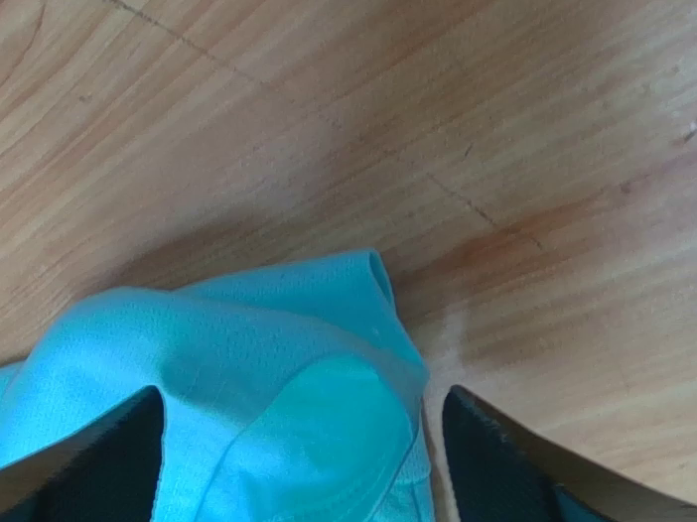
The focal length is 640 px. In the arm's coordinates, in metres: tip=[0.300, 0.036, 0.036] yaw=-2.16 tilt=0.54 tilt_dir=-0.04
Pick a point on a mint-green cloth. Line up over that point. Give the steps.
Mint-green cloth: at (302, 356)
Going straight down, the gripper lands at: (311, 390)
Gap right in the image ≈ -0.001 m
Gap up in the image ≈ 0.010 m
Image right, in the arm's axes = (cos(yaw), sin(yaw)) = (cos(-2.16), sin(-2.16)) = (-0.556, -0.831)
Image up, in the arm's axes = (-sin(yaw), cos(yaw)) = (0.831, -0.556)
Move = gap right * image right + gap up * image up = -0.001 * (-0.556, -0.831) + 0.010 * (0.831, -0.556) = (0.009, -0.005) m
Target = tip + move = (0.300, 0.036) + (0.009, -0.005) = (0.309, 0.031) m
Distance to move = sqrt(0.009^2 + (-0.005)^2) = 0.010 m
Lined up before the move (within 0.02 m)? 0.010 < 0.02, so yes
